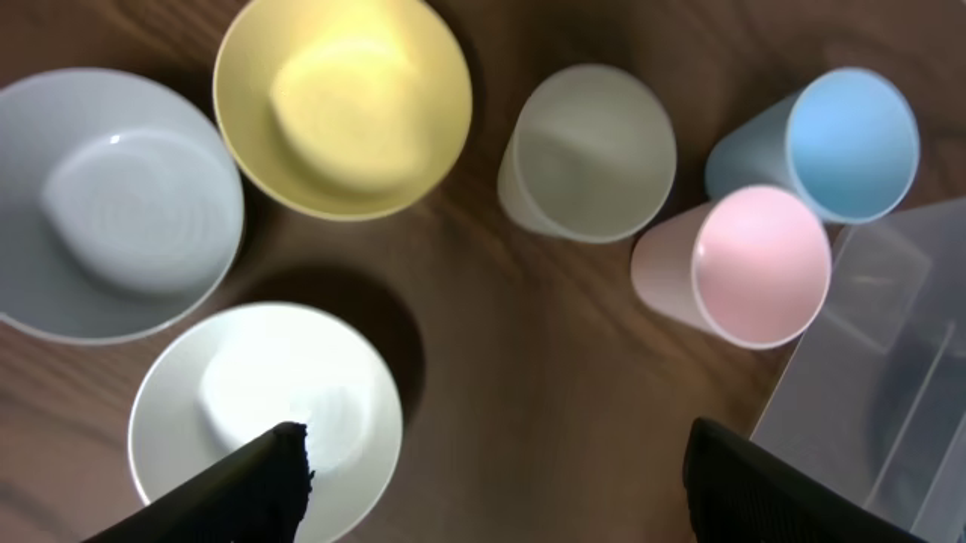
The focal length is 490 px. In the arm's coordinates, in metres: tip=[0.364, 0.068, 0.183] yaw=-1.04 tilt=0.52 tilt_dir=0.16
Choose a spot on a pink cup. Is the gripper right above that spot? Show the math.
Pink cup: at (732, 263)
Where the gripper would land: (417, 338)
Offset right in the image ≈ 0.179 m
Offset up in the image ≈ 0.046 m
Image right, in the arm's axes = (cos(yaw), sin(yaw)) = (cos(-1.04), sin(-1.04)) = (0.506, -0.862)
Image up, in the arm's axes = (-sin(yaw), cos(yaw)) = (0.862, 0.506)
Move = offset right * image right + offset up * image up = 0.179 * (0.506, -0.862) + 0.046 * (0.862, 0.506) = (0.130, -0.131) m
Goal = tip + move = (0.364, 0.068) + (0.130, -0.131) = (0.494, -0.063) m
Length of the move = sqrt(0.130^2 + (-0.131)^2) = 0.185 m
Lined up (within 0.02 m)? 0.185 >= 0.02, so no
